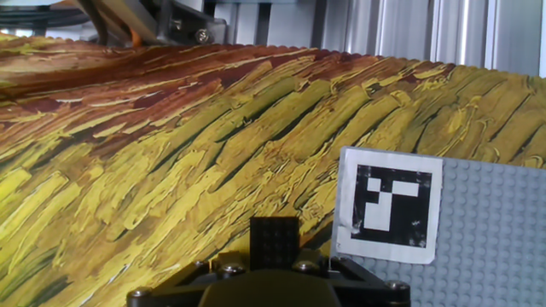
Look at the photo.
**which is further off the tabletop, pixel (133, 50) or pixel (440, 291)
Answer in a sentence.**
It's pixel (133, 50).

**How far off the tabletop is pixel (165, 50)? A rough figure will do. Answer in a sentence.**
Its height is 0.02 meters.

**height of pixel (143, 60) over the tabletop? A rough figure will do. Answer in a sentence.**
Its height is 0.02 meters.

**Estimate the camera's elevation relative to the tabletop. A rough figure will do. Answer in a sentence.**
It's 0.26 meters up.

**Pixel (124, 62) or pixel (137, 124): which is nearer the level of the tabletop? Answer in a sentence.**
It's pixel (137, 124).

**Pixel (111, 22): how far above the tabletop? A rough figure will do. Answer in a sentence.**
It's 0.05 meters up.

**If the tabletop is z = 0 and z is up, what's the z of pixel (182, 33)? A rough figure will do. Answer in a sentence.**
It's 0.02 meters up.

